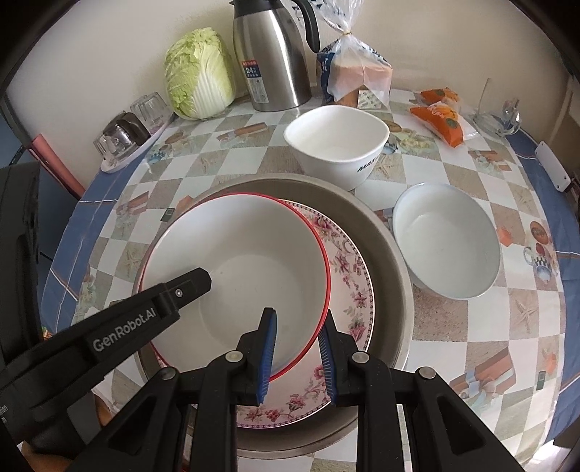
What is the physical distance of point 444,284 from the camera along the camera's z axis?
182 mm

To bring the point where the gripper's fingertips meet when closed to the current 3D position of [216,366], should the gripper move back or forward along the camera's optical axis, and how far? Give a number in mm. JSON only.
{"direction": "back", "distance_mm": 59}

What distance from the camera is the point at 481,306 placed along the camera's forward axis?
16.7cm

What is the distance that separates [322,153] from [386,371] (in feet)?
0.92

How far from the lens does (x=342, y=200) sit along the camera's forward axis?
6.90 inches

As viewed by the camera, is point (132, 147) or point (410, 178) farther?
point (132, 147)

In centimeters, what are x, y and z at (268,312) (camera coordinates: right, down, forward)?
(-1.3, 2.9, 11.0)

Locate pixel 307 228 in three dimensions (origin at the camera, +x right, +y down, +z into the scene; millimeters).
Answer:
(7, -15, 125)

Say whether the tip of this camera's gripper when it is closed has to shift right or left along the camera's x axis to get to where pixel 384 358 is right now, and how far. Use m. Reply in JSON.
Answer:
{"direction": "right", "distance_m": 0.057}

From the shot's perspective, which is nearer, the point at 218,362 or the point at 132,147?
the point at 218,362

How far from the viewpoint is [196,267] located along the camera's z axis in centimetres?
15.7

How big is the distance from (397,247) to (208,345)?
0.509 feet

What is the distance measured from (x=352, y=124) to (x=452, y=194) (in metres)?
0.15

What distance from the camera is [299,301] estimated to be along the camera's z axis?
15.2cm

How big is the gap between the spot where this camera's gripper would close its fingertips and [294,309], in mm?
23

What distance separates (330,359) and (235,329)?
0.10 m

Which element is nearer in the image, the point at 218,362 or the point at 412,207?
the point at 218,362

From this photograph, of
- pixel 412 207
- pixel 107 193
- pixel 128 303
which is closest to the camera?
pixel 128 303

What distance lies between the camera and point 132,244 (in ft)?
0.92

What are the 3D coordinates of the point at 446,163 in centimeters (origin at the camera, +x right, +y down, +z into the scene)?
(22.5, -13.6, 25.0)

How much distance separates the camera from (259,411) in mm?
129

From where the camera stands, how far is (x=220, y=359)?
2.95 inches

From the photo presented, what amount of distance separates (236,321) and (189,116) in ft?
1.48

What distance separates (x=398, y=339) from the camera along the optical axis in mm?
126

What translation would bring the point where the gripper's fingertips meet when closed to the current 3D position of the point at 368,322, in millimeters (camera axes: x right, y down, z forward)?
(48, 7, 6)

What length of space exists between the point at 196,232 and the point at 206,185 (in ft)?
0.61

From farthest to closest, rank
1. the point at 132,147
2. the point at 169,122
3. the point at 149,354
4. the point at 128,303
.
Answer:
the point at 169,122 > the point at 132,147 > the point at 149,354 > the point at 128,303
